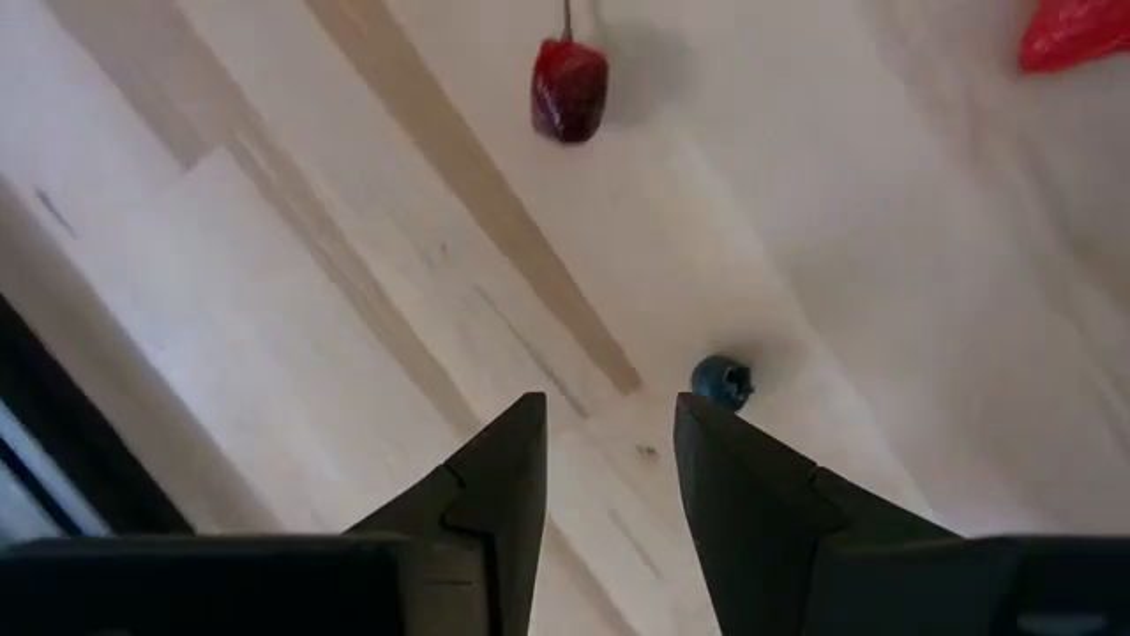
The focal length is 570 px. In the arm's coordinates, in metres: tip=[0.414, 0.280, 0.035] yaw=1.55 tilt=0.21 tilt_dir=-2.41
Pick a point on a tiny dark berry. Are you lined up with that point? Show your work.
Tiny dark berry: pixel (719, 378)
Where the gripper would land: (631, 364)
Error right in the picture ≈ 0.022 m
Error up in the picture ≈ -0.001 m
Picture right, in the arm's axes = (cos(yaw), sin(yaw)) = (cos(1.55), sin(1.55)) = (0.021, 1.000)
Picture up, in the arm's axes = (-sin(yaw), cos(yaw)) = (-1.000, 0.021)
Move = error right × picture right + error up × picture up = 0.022 × (0.021, 1.000) + (-0.001) × (-1.000, 0.021) = (0.001, 0.022) m
Goal = tip + move = (0.414, 0.280) + (0.001, 0.022) = (0.415, 0.302) m
Distance to move = √(0.001² + 0.022²) = 0.022 m
Lined up (within 0.02 m)? 0.022 ≥ 0.02, so no
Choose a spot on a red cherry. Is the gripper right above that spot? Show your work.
Red cherry: pixel (569, 89)
Where the gripper would land: (631, 364)
Error right in the picture ≈ -0.014 m
Error up in the picture ≈ 0.067 m
Picture right, in the arm's axes = (cos(yaw), sin(yaw)) = (cos(1.55), sin(1.55)) = (0.021, 1.000)
Picture up, in the arm's axes = (-sin(yaw), cos(yaw)) = (-1.000, 0.021)
Move = error right × picture right + error up × picture up = -0.014 × (0.021, 1.000) + 0.067 × (-1.000, 0.021) = (-0.067, -0.013) m
Goal = tip + move = (0.414, 0.280) + (-0.067, -0.013) = (0.347, 0.267) m
Distance to move = √((-0.067)² + (-0.013)²) = 0.068 m
Lined up (within 0.02 m)? 0.068 ≥ 0.02, so no
